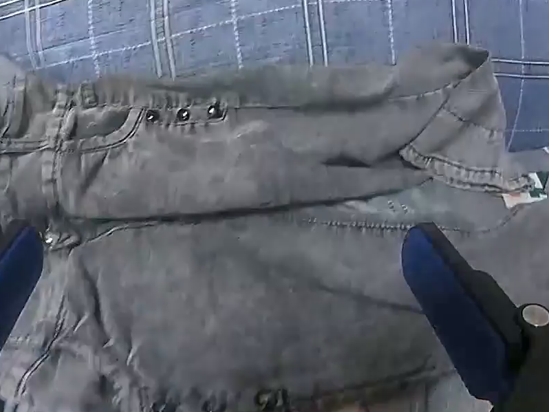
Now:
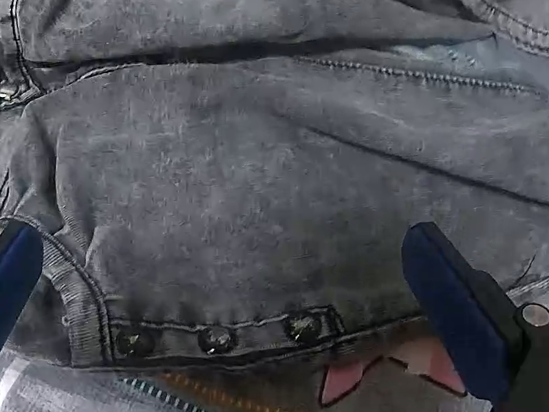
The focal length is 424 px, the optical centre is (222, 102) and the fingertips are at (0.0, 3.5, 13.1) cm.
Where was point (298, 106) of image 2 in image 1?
[270, 256]
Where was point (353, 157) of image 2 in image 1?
[306, 291]
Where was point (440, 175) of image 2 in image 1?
[369, 301]
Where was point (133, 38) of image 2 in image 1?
[150, 207]
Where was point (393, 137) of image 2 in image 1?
[336, 277]
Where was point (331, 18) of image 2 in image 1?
[295, 189]
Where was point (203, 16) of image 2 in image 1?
[201, 189]
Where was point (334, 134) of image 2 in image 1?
[294, 275]
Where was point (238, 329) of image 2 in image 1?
[226, 401]
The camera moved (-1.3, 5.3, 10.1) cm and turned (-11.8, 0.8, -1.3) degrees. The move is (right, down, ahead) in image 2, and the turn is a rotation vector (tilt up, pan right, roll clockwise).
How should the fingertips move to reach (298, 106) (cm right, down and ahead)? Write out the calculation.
Match in image 1: (270, 256)
Lens distortion: too large to triangulate
Depth ≈ 20.8 cm
Right of the camera = (x − centre x) × depth / focal length = (298 − 222) × 20.8 / 424 = 3.7 cm
Down from the camera = (y − centre y) × depth / focal length = (106 − 102) × 20.8 / 424 = 0.2 cm
From the fingertips = (right, down, depth) − fingertips = (3.7, 0.2, 20.8) − (0.0, 3.5, 13.1) = (3.7, -3.3, 7.7) cm
Would closing now pinch that exact spot? no
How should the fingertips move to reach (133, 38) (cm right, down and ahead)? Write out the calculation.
Match in image 1: (150, 207)
Lens distortion: too large to triangulate
Depth ≈ 27.7 cm
Right of the camera ≈ -6.0 cm
Down from the camera ≈ -4.3 cm
From the fingertips = (right, down, depth) − fingertips = (-6.0, -4.3, 27.7) − (0.0, 3.5, 13.1) = (-6.0, -7.8, 14.6) cm
Would closing now pinch that exact spot? no
